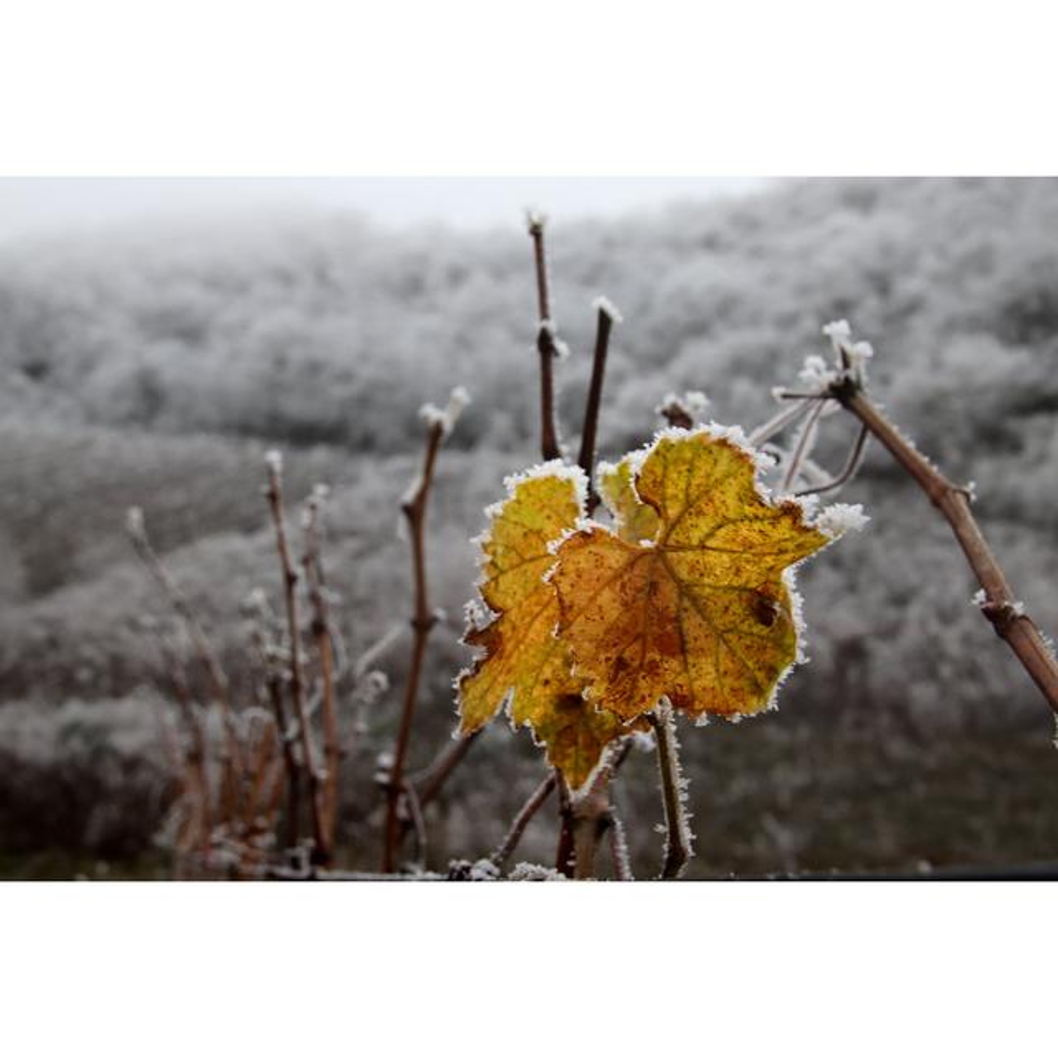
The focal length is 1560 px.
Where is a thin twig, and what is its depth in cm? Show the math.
Position in the image: (419, 638)
Endpoints: (389, 873), (435, 420)
Size in the image = sqrt((435 - 389)^2 + (873 - 420)^2) = 455 px
Physical size: about 18.0 cm
Depth = focal length * physical size / size in the image = 1560 * 18.0 / 455 = 61.7 cm
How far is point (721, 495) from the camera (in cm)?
37.1
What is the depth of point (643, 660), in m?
0.373
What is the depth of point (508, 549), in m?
0.400
